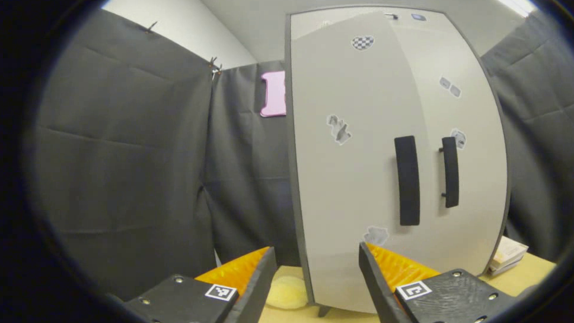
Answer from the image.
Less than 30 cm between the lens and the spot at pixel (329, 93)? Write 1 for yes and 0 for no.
0

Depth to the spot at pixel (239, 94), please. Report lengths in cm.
108.2 cm

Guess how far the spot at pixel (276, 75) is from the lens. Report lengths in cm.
106.2 cm

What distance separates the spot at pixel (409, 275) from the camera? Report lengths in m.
0.076 m

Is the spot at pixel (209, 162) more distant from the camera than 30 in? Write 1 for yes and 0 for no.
1

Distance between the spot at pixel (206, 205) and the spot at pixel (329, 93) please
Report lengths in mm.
880 mm

